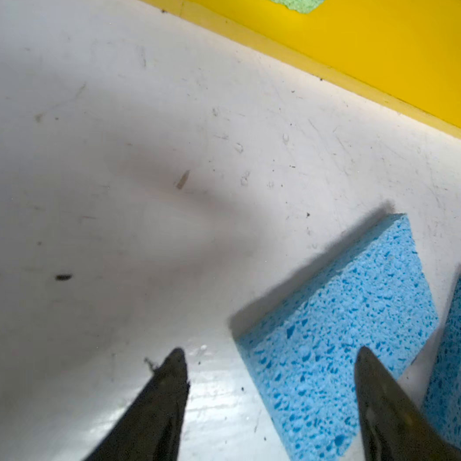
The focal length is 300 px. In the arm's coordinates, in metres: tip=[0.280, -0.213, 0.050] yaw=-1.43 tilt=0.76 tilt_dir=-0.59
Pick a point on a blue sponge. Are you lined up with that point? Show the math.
Blue sponge: pixel (365, 303)
Spot straight below the gripper: (215, 323)
Gap right in the picture ≈ 0.082 m
Gap up in the picture ≈ 0.000 m
Picture right, in the arm's axes = (cos(yaw), sin(yaw)) = (cos(-1.43), sin(-1.43)) = (0.140, -0.990)
Picture up, in the arm's axes = (-sin(yaw), cos(yaw)) = (0.990, 0.140)
Move = gap right * picture right + gap up * picture up = 0.082 * (0.140, -0.990) + 0.000 * (0.990, 0.140) = (0.011, -0.081) m
Goal = tip + move = (0.280, -0.213) + (0.011, -0.081) = (0.291, -0.294) m
Distance to move = sqrt(0.011^2 + (-0.081)^2) = 0.082 m
Lined up (within 0.02 m)? 0.082 >= 0.02, so no
